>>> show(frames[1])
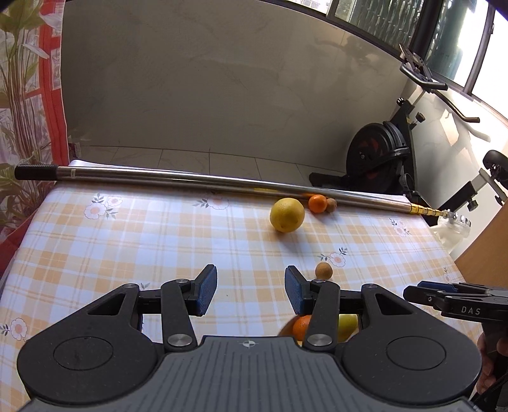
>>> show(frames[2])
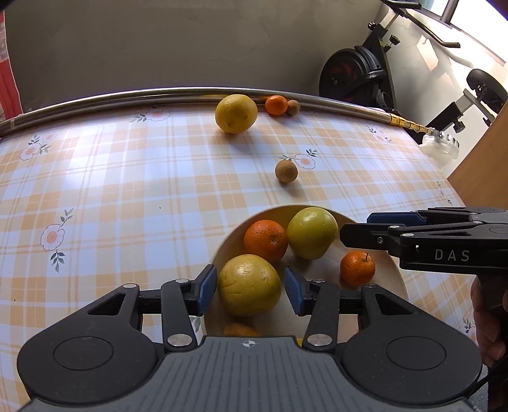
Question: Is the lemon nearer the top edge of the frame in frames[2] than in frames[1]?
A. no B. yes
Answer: B

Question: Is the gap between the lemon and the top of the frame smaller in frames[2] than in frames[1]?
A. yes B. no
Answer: A

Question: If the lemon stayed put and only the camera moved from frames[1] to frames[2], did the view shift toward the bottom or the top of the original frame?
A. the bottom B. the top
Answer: A

